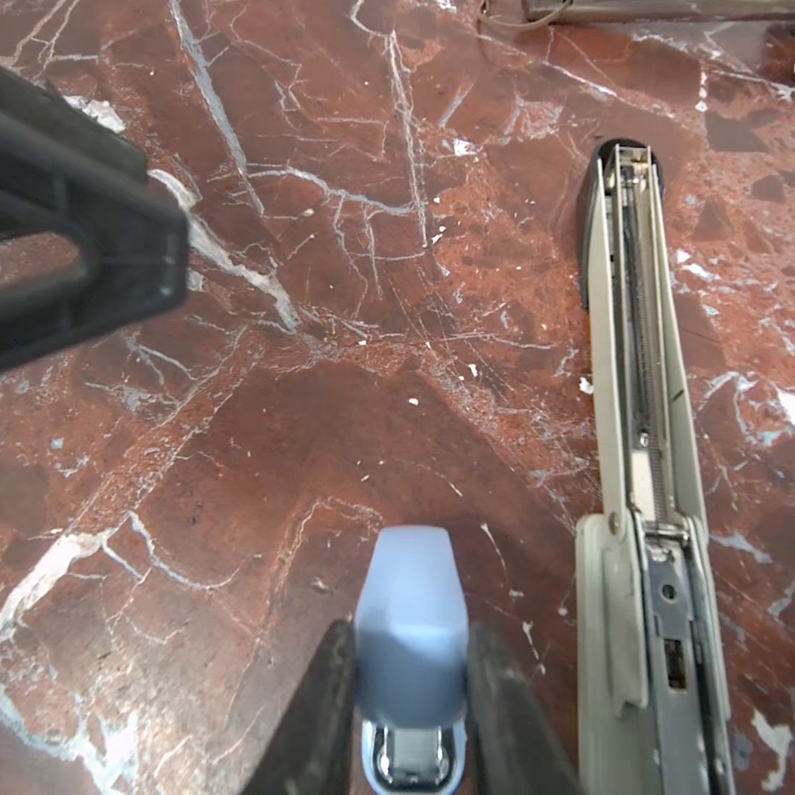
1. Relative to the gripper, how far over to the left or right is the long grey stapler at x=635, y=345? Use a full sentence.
Measured left/right from the fingertips, the long grey stapler at x=635, y=345 sits 7.9 cm right.
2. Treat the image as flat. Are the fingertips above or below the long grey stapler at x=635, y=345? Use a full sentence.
In the image, the fingertips are below the long grey stapler at x=635, y=345.
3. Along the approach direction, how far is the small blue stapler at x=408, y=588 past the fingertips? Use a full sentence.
The approach depth from the fingertips to the small blue stapler at x=408, y=588 is about 0.7 cm.
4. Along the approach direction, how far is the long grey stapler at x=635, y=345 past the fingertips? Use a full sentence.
Counting only the direction the gripper points, the long grey stapler at x=635, y=345 is ahead of the jaw tips by 8.8 cm.
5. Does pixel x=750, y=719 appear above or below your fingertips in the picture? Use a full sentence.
Pixel x=750, y=719 appears below the fingertips in the picture.
